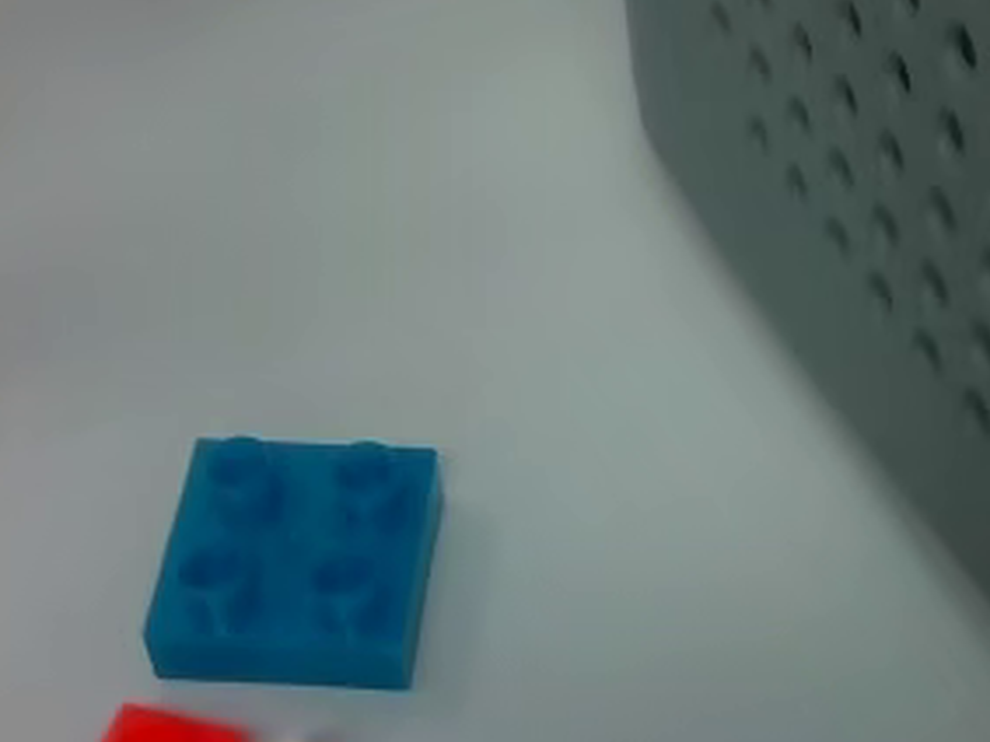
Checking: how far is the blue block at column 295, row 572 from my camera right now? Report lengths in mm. 252mm
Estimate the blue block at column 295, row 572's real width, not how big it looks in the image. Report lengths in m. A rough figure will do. 0.03m
